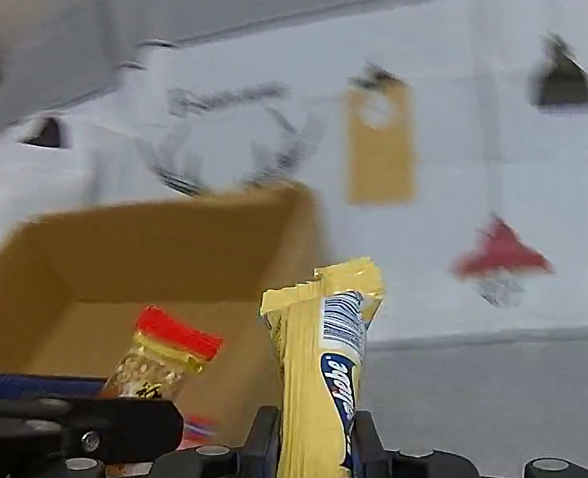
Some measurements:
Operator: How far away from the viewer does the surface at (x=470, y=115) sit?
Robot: 0.506 m
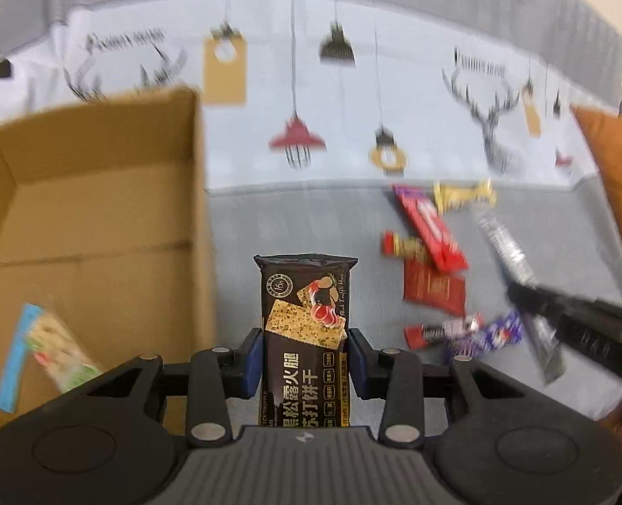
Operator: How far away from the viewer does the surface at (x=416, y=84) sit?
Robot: 0.475 m
